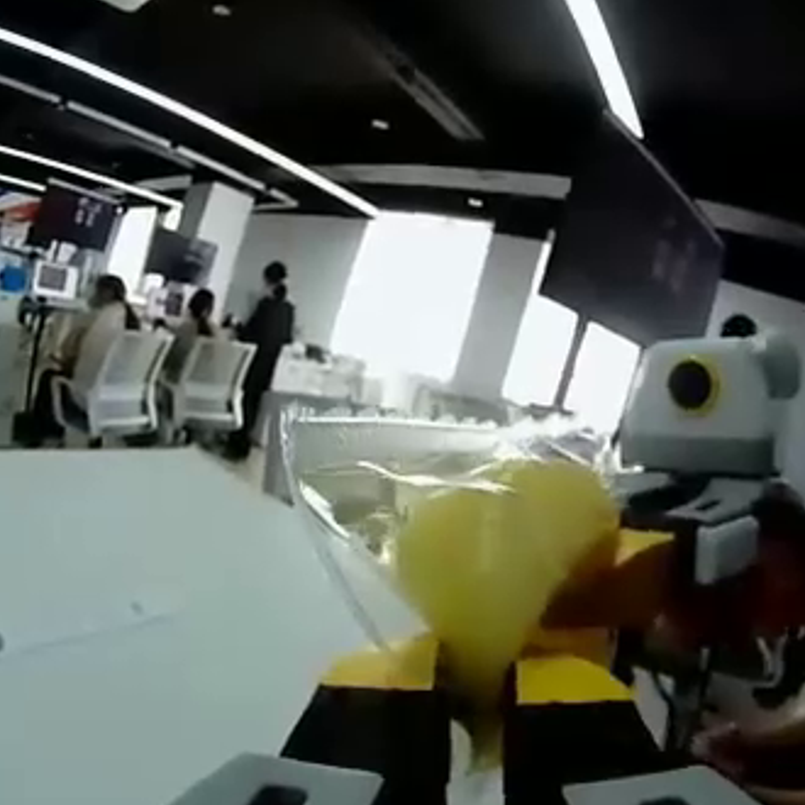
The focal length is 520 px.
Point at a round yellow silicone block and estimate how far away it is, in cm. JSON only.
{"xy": [484, 554], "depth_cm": 10.5}
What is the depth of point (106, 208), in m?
2.33
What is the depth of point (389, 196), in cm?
428.0
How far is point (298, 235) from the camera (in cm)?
461.6
